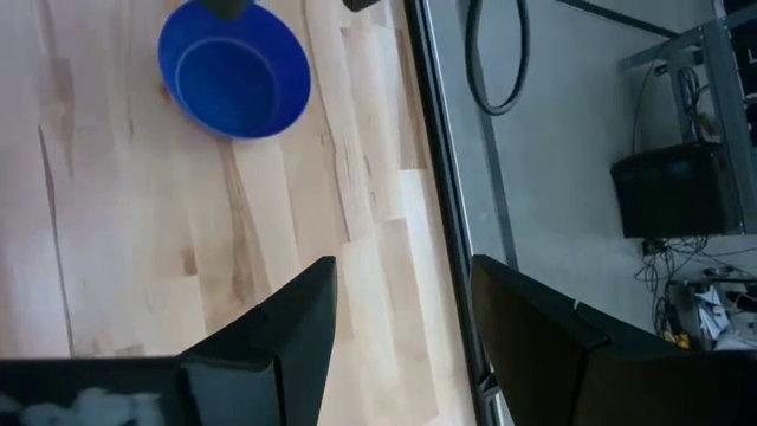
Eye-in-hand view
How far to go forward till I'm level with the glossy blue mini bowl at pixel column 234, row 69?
around 0.28 metres
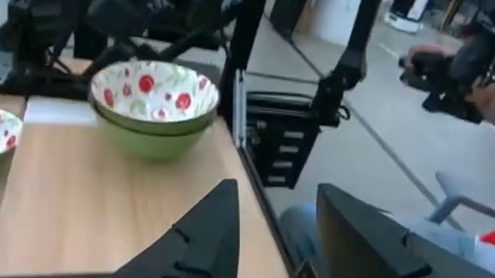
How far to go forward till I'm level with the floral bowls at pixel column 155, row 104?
around 0.29 metres
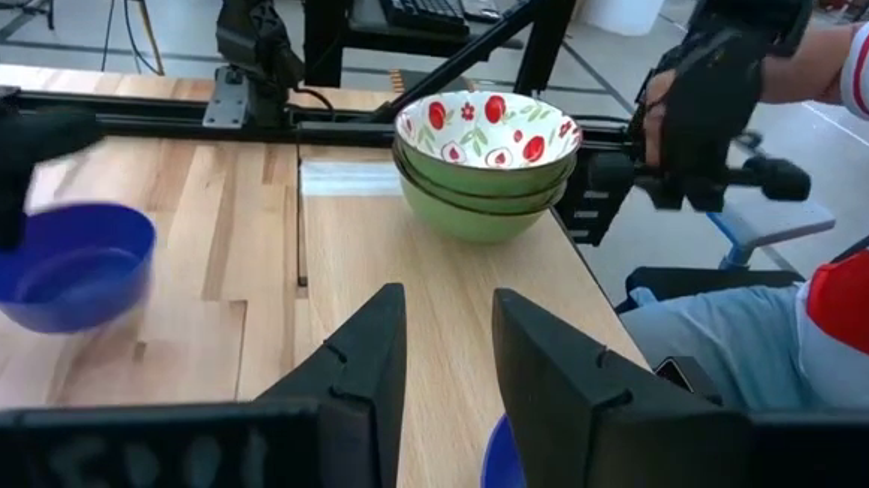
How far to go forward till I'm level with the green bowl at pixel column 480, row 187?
around 0.17 metres
